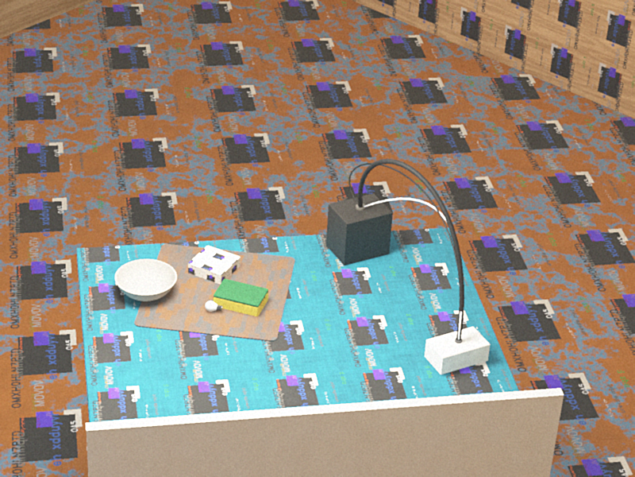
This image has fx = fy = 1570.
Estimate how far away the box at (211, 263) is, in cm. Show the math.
Actual size ≈ 9.6 cm
Endpoints: (193, 257), (233, 271)
Size in pixels = √((233 - 193)² + (271 - 257)²) = 42 px
Distance from the camera = focal length · actual size / size in pixels = 1570 · 9.6 / 42 = 358.9 cm
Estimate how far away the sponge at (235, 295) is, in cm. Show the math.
Actual size ≈ 11.1 cm
Endpoints: (216, 291), (265, 303)
Size in pixels = √((265 - 216)² + (303 - 291)²) = 50 px
Distance from the camera = focal length · actual size / size in pixels = 1570 · 11.1 / 50 = 348.5 cm
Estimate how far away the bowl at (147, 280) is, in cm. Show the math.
Actual size ≈ 13.2 cm
Endpoints: (115, 280), (175, 280)
Size in pixels = 175 - 115 = 60 px
Distance from the camera = focal length · actual size / size in pixels = 1570 · 13.2 / 60 = 345.4 cm
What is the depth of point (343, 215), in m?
3.546
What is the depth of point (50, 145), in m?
5.758
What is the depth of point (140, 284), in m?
3.480
